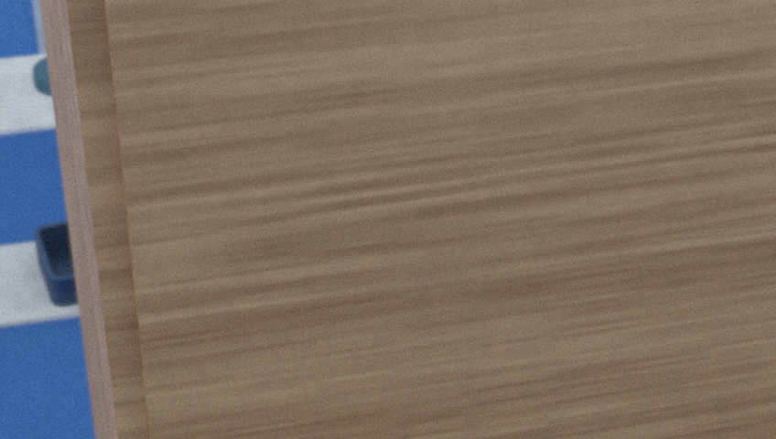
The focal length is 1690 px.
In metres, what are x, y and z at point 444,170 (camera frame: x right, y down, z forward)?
(0.008, -0.007, 0.234)

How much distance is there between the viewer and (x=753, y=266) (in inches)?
10.21

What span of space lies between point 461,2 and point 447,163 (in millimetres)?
25

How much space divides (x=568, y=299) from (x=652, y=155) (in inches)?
1.05

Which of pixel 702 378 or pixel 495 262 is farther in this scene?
pixel 702 378

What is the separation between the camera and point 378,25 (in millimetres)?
218

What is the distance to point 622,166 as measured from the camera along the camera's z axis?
242mm

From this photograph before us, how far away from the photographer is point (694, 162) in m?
0.244

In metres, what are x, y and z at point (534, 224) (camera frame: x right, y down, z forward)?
(0.021, 0.001, 0.244)

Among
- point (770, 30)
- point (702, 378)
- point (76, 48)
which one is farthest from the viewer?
point (702, 378)

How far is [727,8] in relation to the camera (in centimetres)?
23.0

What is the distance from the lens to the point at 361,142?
0.228m

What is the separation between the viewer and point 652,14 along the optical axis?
22.8cm

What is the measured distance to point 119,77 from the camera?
21.4 cm

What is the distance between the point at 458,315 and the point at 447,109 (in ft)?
0.120

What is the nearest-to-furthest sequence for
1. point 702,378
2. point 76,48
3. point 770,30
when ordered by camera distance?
point 76,48
point 770,30
point 702,378

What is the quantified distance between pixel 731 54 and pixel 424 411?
0.236ft

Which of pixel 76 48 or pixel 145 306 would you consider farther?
pixel 145 306

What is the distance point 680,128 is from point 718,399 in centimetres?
5.6

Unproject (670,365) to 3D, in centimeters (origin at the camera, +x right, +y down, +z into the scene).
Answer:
(4.5, 2.3, 26.7)

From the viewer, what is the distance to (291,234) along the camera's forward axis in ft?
0.770

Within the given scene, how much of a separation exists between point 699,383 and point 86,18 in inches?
4.65

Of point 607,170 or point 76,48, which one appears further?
point 607,170
